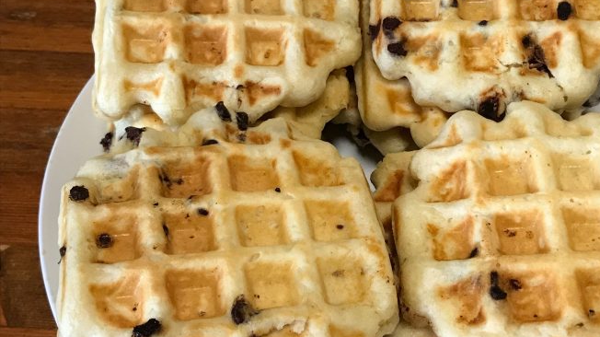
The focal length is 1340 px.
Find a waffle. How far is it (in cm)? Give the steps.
Position in the image: (223, 277)
Edges: (64, 252), (395, 303)
Apparent size = √((395 − 64)² + (303 − 252)²) = 335 px
Real size ≈ 12.8 cm
Distance = focal length × real size ÷ apparent size = 1340 × 12.8 ÷ 335 = 51.2 cm
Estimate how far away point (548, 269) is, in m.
0.517
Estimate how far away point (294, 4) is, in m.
0.595
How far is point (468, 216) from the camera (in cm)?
53.3
